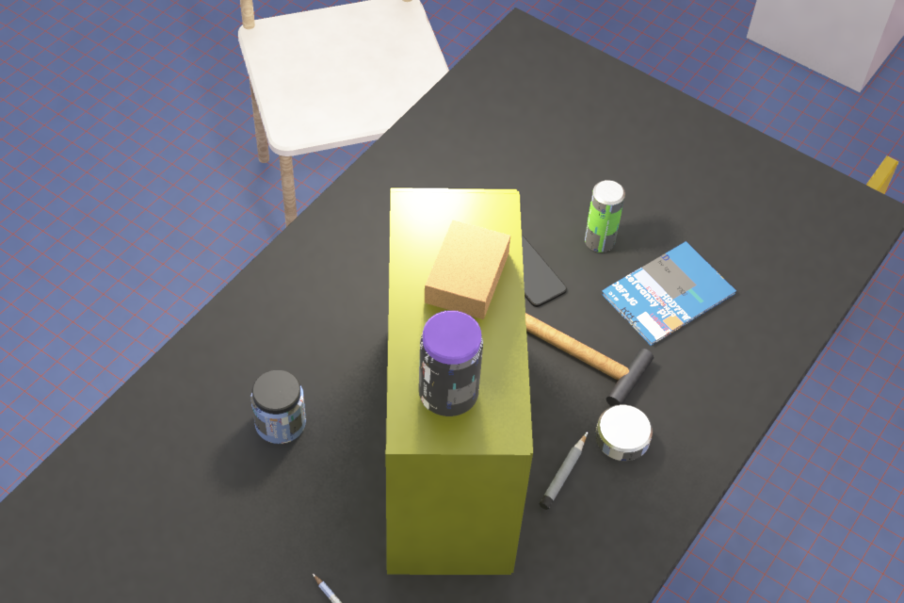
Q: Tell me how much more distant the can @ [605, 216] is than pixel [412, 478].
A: 0.51 meters.
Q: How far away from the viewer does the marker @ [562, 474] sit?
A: 2.08 meters.
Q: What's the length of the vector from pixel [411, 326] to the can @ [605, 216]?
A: 0.57 meters.
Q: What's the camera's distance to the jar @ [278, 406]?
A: 2.04 meters.
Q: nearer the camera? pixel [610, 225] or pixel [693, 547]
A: Pixel [610, 225].
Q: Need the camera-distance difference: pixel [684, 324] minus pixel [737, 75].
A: -1.52 meters.
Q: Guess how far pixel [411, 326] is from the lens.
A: 1.82 meters.
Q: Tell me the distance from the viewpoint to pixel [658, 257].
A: 2.34 meters.
